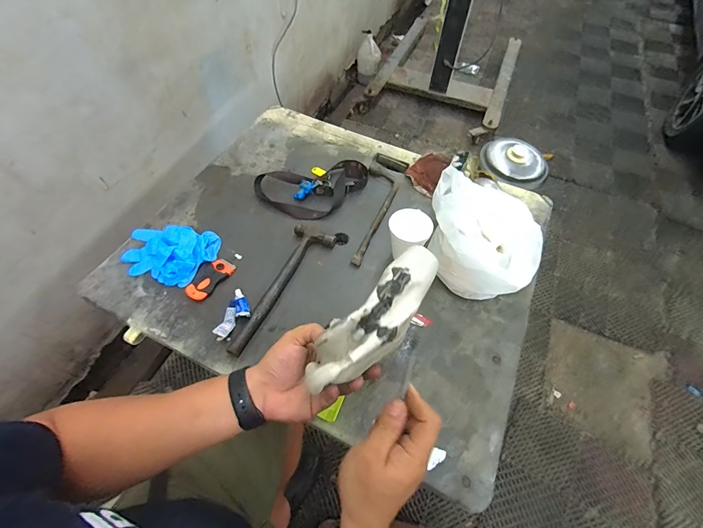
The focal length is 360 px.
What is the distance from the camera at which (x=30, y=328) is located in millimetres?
965

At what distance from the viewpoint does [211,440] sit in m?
0.399

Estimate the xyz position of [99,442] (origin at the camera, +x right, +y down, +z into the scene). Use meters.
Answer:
(-0.261, 0.185, 0.367)

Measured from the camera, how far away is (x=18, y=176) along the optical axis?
779mm

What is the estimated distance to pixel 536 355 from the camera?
1277mm

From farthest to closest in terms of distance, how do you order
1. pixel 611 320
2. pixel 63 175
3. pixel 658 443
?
pixel 611 320 > pixel 658 443 > pixel 63 175

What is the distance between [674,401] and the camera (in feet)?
3.936

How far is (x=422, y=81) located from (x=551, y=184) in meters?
1.014

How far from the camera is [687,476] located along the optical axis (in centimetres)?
107.4

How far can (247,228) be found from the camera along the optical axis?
0.749m

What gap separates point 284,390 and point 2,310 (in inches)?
35.75

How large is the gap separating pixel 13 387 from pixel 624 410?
1854 mm

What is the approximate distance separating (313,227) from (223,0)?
93.6 centimetres

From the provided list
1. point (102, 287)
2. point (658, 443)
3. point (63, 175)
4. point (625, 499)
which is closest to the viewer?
point (102, 287)

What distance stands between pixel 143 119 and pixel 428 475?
1.136 metres

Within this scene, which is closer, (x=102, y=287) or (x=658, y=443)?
(x=102, y=287)

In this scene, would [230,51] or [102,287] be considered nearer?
[102,287]

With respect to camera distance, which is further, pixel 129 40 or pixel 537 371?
pixel 537 371

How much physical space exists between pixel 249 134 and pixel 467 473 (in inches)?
34.03

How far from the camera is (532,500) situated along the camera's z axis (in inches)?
39.87

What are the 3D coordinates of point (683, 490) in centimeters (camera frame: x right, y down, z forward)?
(98.4, 67.0, 105.2)

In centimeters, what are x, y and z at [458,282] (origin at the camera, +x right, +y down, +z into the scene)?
(19.2, 3.4, 63.5)

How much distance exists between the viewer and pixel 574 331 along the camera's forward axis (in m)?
1.324
